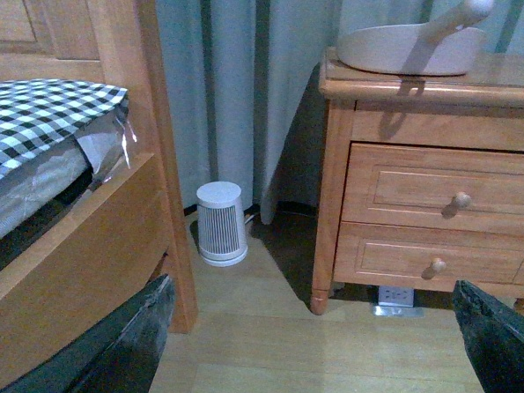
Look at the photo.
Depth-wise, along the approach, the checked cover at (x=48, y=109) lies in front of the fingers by 0.275 m.
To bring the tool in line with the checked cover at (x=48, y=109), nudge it left.
